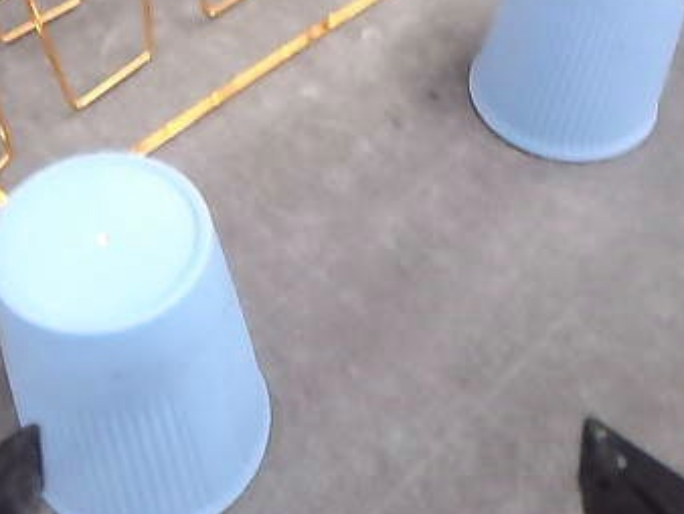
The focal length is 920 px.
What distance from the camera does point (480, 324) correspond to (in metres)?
0.348

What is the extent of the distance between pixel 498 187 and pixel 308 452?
14.2 cm

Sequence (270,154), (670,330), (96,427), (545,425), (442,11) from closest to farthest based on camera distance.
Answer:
(96,427), (545,425), (670,330), (270,154), (442,11)

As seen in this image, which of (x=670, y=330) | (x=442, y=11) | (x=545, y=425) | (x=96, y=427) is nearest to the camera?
(x=96, y=427)

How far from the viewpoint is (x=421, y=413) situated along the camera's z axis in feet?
1.071

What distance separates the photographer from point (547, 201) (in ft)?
1.258

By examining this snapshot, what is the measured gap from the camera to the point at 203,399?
0.257 m

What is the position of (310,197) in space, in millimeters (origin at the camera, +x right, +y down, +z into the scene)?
(-13, -25, 379)

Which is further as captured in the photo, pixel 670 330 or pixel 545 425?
pixel 670 330

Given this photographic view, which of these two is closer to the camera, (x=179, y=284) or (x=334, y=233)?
(x=179, y=284)

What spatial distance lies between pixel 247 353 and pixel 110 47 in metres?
0.203

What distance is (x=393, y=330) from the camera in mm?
345

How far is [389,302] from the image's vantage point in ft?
1.156

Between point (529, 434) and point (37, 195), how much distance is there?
186 mm

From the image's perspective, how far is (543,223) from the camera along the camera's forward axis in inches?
14.84

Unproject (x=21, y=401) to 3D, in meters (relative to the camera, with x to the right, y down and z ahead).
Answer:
(-0.090, 0.040, 0.256)

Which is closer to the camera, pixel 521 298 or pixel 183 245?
pixel 183 245

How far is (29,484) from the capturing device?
111 mm

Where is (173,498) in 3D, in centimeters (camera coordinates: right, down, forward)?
(-5.2, 7.4, 28.1)

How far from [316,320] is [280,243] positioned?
0.125ft

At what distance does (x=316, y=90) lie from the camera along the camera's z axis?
0.414 m

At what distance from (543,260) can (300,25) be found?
0.166 meters

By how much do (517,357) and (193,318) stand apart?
0.494 ft
